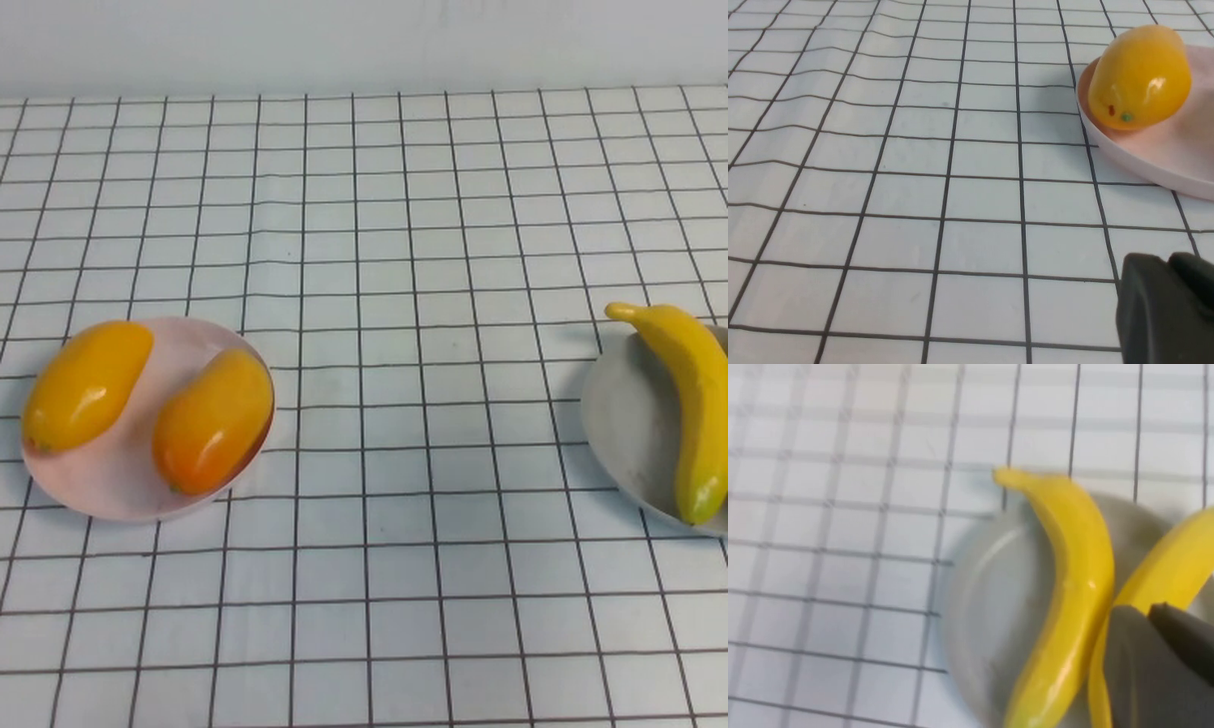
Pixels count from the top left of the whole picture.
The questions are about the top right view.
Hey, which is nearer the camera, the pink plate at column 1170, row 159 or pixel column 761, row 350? pixel column 761, row 350
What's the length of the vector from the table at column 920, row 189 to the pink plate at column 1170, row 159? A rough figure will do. ~17 centimetres
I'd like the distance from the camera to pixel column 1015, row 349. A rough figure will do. ~23 centimetres
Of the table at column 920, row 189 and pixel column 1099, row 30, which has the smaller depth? the table at column 920, row 189
